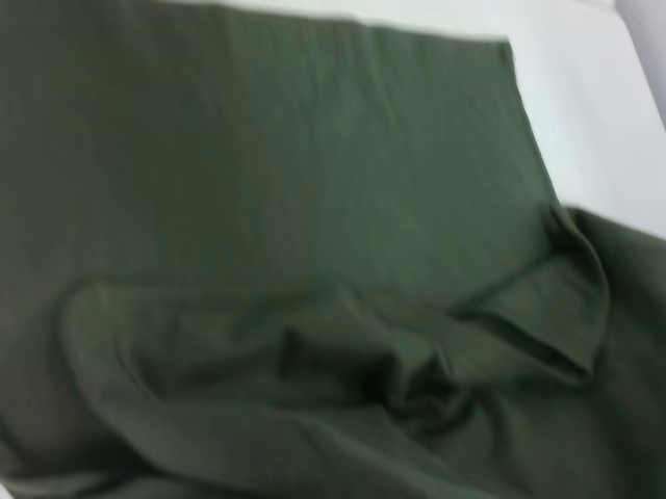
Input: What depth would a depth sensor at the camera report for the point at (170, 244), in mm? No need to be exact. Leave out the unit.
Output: 317
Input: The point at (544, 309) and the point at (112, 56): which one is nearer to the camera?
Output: point at (112, 56)
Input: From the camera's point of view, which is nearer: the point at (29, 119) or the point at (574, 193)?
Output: point at (29, 119)
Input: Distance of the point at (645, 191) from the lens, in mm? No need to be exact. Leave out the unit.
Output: 712
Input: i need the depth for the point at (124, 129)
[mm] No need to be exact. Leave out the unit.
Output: 316
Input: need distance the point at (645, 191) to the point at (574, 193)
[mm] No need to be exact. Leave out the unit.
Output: 161
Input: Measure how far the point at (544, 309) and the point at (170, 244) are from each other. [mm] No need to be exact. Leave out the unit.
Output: 308
